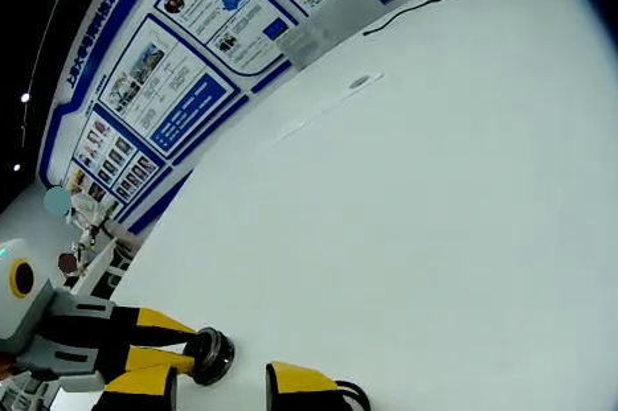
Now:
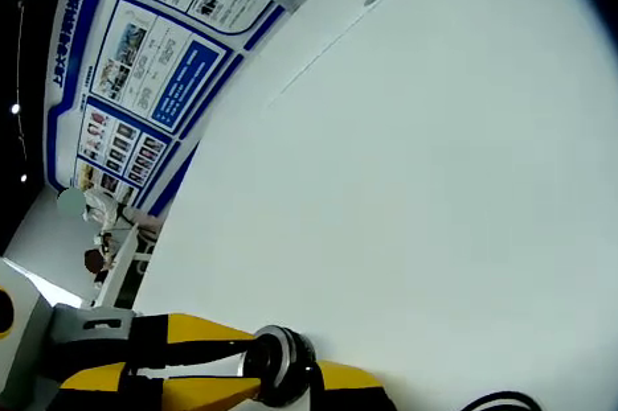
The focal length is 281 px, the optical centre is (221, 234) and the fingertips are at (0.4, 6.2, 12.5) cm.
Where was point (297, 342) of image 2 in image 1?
[223, 342]
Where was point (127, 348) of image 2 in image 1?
[107, 325]
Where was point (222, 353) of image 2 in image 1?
[172, 339]
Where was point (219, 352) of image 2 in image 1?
[170, 337]
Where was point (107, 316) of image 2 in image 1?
[95, 303]
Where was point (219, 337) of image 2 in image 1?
[172, 327]
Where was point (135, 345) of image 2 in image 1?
[113, 324]
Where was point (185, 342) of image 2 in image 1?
[149, 326]
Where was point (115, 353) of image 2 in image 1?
[98, 327]
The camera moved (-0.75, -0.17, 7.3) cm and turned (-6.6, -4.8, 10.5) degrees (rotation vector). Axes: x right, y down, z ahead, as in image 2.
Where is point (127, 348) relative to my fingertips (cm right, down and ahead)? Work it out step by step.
In image 1: (107, 325)
Lens distortion: too large to triangulate
Depth ≈ 13.9 cm
Right of the camera ≈ -5.1 cm
Down from the camera ≈ 6.2 cm
From the fingertips = (right, down, depth) - fingertips = (-5.1, 6.2, 13.9) - (0.4, 6.2, 12.5) = (-5.5, 0.0, 1.4) cm
Between the fingers? no
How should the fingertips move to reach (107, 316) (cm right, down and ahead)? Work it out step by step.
In image 1: (95, 303)
Lens distortion: too large to triangulate
Depth ≈ 15.4 cm
Right of the camera ≈ -6.8 cm
Down from the camera ≈ 4.9 cm
From the fingertips = (right, down, depth) - fingertips = (-6.8, 4.9, 15.4) - (0.4, 6.2, 12.5) = (-7.2, -1.3, 2.9) cm
Between the fingers? no
